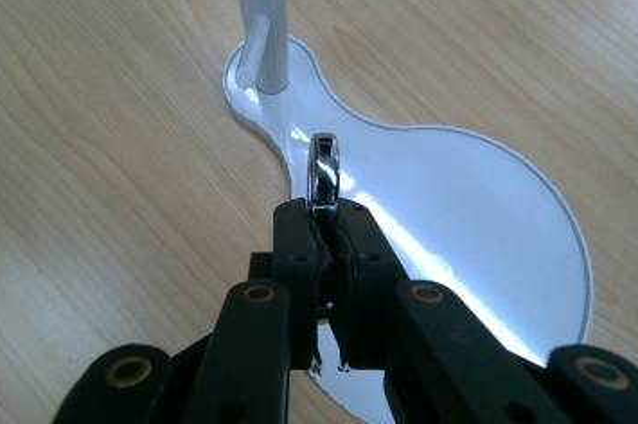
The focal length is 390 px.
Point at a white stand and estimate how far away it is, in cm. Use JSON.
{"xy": [477, 221], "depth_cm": 22.1}
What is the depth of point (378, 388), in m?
0.204
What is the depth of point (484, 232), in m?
0.220
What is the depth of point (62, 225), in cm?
23.6
